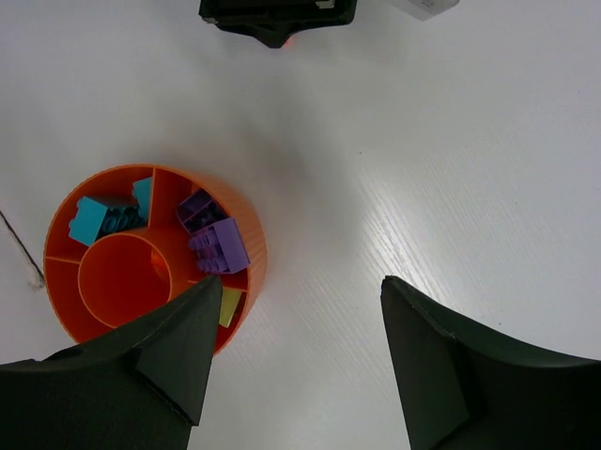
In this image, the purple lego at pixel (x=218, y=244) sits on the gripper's left.
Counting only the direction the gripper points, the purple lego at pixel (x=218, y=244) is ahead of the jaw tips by 6 centimeters.
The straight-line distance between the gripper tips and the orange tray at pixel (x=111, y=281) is 17 centimeters.
